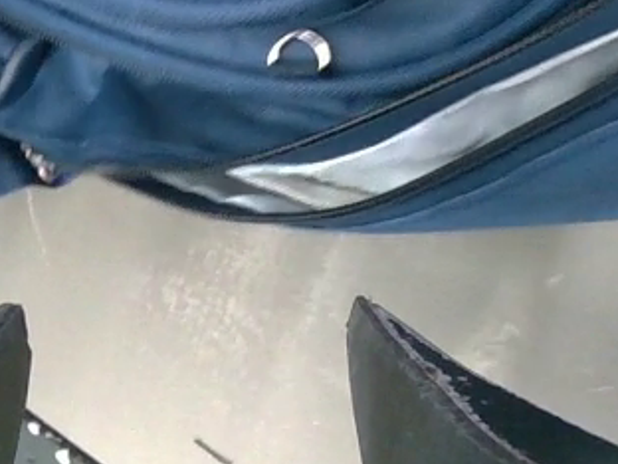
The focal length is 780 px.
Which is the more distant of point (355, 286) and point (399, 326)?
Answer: point (355, 286)
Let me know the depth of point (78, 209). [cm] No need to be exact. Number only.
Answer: 28
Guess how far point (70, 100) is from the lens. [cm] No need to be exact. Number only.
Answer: 22
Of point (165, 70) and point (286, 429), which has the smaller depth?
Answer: point (165, 70)
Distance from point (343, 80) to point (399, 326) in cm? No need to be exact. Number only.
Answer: 5
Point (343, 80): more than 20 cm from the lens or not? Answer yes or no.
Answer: no
